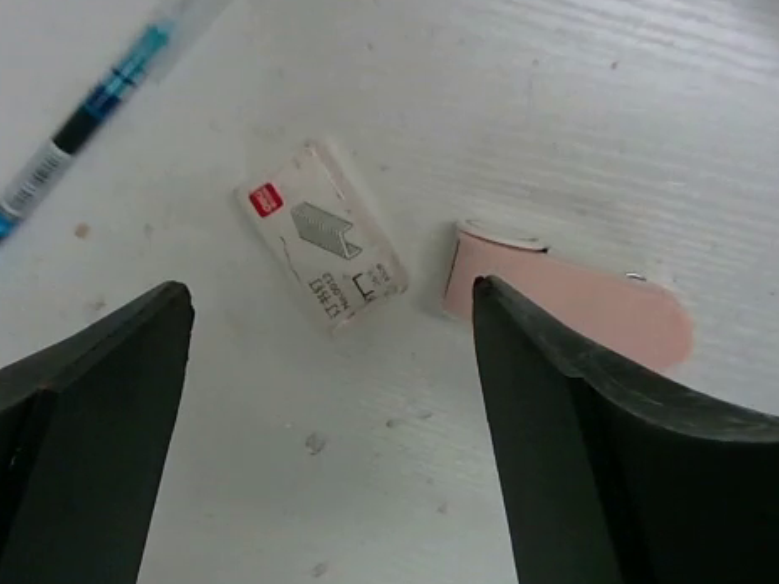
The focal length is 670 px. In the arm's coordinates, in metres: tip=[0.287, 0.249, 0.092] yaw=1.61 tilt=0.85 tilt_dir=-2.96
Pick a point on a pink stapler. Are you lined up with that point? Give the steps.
Pink stapler: at (569, 304)
Spot straight below the gripper: (365, 265)
Error right in the image ≈ 0.058 m
Error up in the image ≈ -0.008 m
Image right, in the arm's axes = (cos(yaw), sin(yaw)) = (cos(1.61), sin(1.61)) = (-0.039, 0.999)
Image up, in the arm's axes = (-sin(yaw), cos(yaw)) = (-0.999, -0.039)
Move = error right × image right + error up × image up = 0.058 × (-0.039, 0.999) + (-0.008) × (-0.999, -0.039) = (0.006, 0.058) m
Goal = tip + move = (0.287, 0.249) + (0.006, 0.058) = (0.293, 0.307) m
Length of the move = √(0.006² + 0.058²) = 0.058 m
Lined up (within 0.02 m)? 0.058 ≥ 0.02, so no
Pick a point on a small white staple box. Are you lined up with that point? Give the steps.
Small white staple box: at (319, 234)
Spot straight below the gripper: (365, 265)
Error right in the image ≈ -0.014 m
Error up in the image ≈ 0.011 m
Image right, in the arm's axes = (cos(yaw), sin(yaw)) = (cos(1.61), sin(1.61)) = (-0.039, 0.999)
Image up, in the arm's axes = (-sin(yaw), cos(yaw)) = (-0.999, -0.039)
Move = error right × image right + error up × image up = -0.014 × (-0.039, 0.999) + 0.011 × (-0.999, -0.039) = (-0.010, -0.014) m
Goal = tip + move = (0.287, 0.249) + (-0.010, -0.014) = (0.277, 0.235) m
Length of the move = √((-0.010)² + (-0.014)²) = 0.017 m
Lined up (within 0.02 m)? 0.017 < 0.02, so yes
